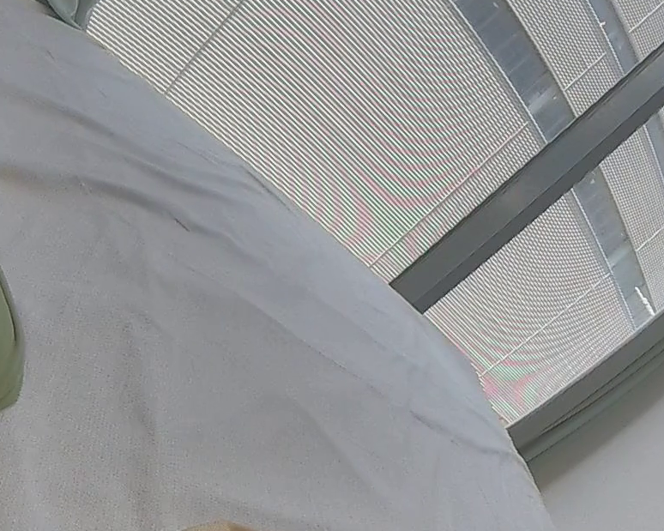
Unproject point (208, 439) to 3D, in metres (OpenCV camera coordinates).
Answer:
(-0.095, 0.132, 0.314)

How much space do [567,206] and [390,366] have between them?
3.454ft

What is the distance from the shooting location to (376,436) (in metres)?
0.552

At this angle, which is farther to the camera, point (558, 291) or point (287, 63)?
point (558, 291)

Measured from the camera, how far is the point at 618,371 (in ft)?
5.840

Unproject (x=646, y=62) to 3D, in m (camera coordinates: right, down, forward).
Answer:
(1.109, -0.755, 1.371)

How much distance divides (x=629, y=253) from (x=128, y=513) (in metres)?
1.961

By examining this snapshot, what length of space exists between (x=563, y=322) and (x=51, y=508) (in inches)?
75.78

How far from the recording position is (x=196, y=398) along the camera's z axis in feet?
1.110

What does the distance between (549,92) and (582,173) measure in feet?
0.931

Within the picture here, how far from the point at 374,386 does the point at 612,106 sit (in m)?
1.363

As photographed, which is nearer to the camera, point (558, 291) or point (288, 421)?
point (288, 421)

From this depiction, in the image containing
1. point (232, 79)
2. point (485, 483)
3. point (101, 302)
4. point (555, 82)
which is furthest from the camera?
point (555, 82)

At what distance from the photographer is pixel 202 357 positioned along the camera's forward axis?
38.9 cm

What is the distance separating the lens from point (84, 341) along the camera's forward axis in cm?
29.0

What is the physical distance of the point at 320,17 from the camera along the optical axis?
1105 millimetres

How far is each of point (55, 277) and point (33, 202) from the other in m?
0.090

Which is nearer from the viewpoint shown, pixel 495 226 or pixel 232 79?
pixel 232 79

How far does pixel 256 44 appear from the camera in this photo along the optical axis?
1.099m

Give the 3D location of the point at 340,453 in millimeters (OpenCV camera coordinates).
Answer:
(11, 200, 449)

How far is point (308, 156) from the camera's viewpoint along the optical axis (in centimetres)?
129.4

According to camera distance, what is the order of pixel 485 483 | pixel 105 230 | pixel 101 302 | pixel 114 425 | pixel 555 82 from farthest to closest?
1. pixel 555 82
2. pixel 485 483
3. pixel 105 230
4. pixel 101 302
5. pixel 114 425

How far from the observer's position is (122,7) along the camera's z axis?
3.145 ft
